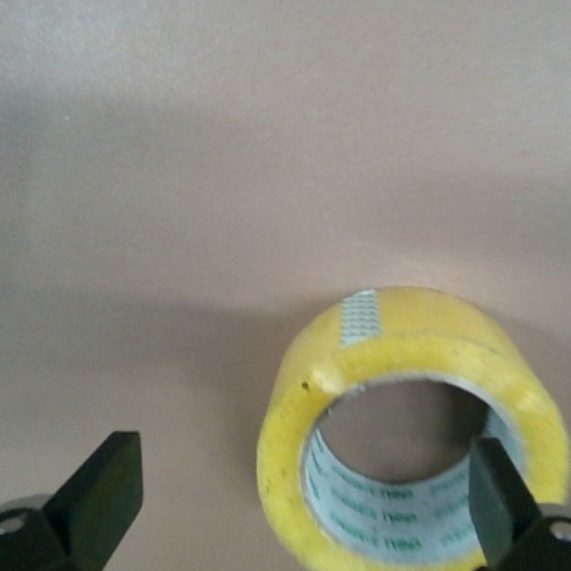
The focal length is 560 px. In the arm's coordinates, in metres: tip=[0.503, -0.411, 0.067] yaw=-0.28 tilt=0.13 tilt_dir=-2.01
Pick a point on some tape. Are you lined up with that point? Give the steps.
Tape: at (381, 538)
Going straight down, the gripper lands at: (313, 420)
Gap right in the picture ≈ 0.024 m
Gap up in the picture ≈ -0.061 m
Picture right, in the arm's axes = (cos(yaw), sin(yaw)) = (cos(-0.28), sin(-0.28)) = (0.961, -0.276)
Picture up, in the arm's axes = (-sin(yaw), cos(yaw)) = (0.276, 0.961)
Move = gap right · picture right + gap up · picture up = 0.024 · (0.961, -0.276) + (-0.061) · (0.276, 0.961) = (0.006, -0.065) m
Goal = tip + move = (0.503, -0.411) + (0.006, -0.065) = (0.509, -0.476) m
Distance to move = √(0.006² + (-0.065)²) = 0.065 m
Lined up (within 0.02 m)? 0.065 ≥ 0.02, so no
